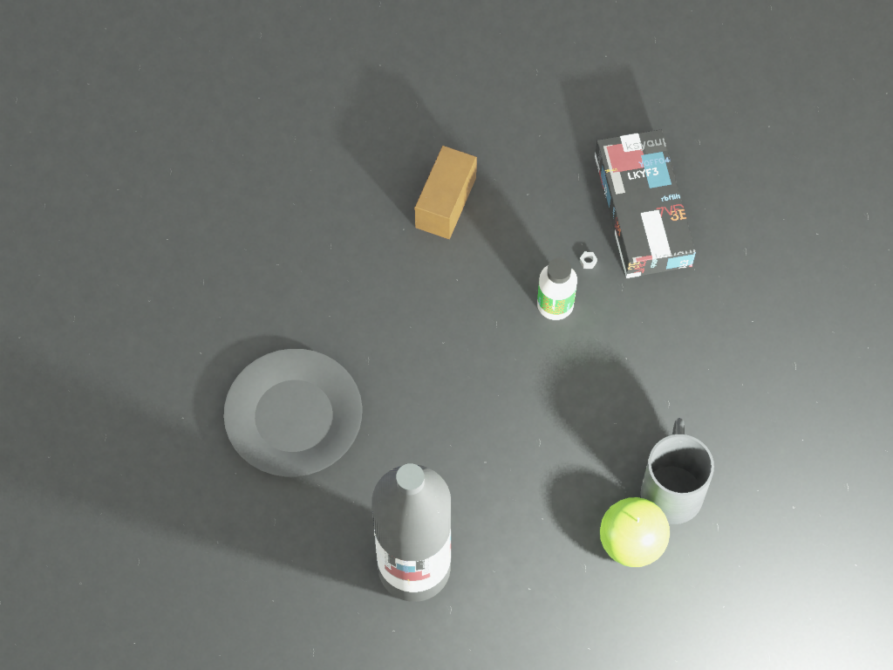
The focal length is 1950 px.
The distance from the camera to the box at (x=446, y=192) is 2.5 meters.
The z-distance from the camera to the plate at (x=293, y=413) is 2.4 meters.
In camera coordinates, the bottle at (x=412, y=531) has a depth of 2.1 meters.
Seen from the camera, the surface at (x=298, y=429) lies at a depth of 2.4 meters.
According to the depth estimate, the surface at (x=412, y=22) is 2.7 meters from the camera.
